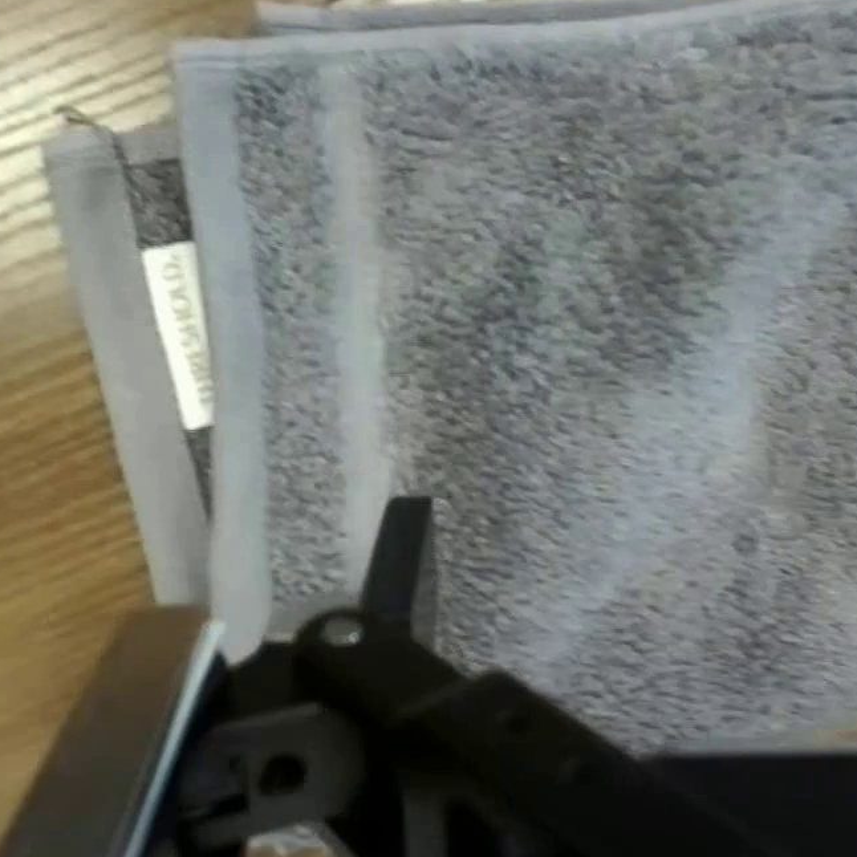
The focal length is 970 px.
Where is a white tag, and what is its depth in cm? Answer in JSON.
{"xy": [169, 260], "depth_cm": 20.9}
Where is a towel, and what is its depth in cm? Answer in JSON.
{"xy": [557, 224], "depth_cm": 22.4}
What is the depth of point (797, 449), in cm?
23.8
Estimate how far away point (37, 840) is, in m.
0.082
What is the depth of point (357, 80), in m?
0.214
